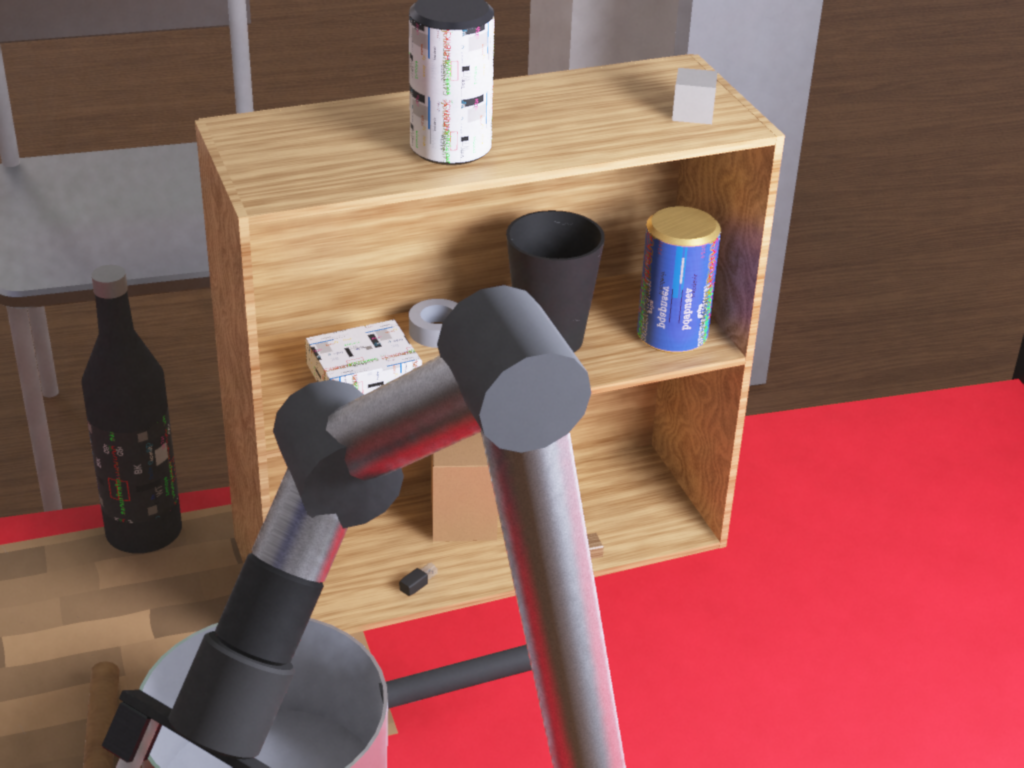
- the plug at [417, 579] depth value: 1.54 m
- the block at [694, 95] camera distance: 1.35 m
- the cup at [557, 277] observed depth: 1.41 m
- viewer distance to the box at [463, 493]: 1.57 m
- the point at [195, 599] range from camera: 1.54 m
